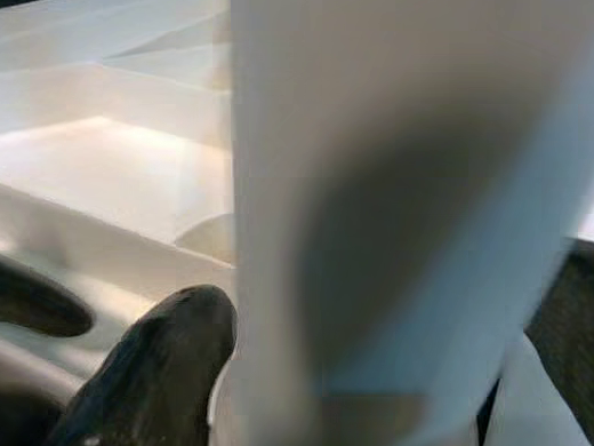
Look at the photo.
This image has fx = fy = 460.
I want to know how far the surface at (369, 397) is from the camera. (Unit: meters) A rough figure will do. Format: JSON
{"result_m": 0.06}
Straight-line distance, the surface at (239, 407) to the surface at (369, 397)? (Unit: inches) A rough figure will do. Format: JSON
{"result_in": 1}
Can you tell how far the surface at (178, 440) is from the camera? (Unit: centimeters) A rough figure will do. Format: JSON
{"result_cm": 7}
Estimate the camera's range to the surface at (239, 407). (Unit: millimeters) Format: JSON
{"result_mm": 75}
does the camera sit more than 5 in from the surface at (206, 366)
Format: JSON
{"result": false}
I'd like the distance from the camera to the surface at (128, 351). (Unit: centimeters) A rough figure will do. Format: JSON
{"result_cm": 7}
